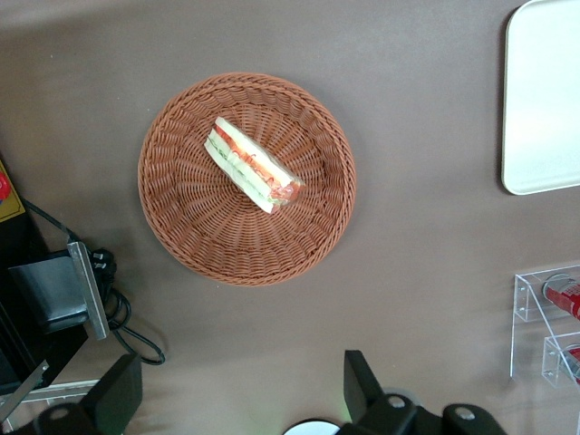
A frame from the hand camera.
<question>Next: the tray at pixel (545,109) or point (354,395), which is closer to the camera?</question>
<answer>point (354,395)</answer>
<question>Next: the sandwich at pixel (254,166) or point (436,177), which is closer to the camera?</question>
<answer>sandwich at pixel (254,166)</answer>
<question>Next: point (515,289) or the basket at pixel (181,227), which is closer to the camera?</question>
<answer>basket at pixel (181,227)</answer>
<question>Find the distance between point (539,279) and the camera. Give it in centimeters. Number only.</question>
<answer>59.3</answer>
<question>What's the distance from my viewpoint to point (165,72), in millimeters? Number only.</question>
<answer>476</answer>
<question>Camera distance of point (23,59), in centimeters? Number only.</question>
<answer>46.6</answer>
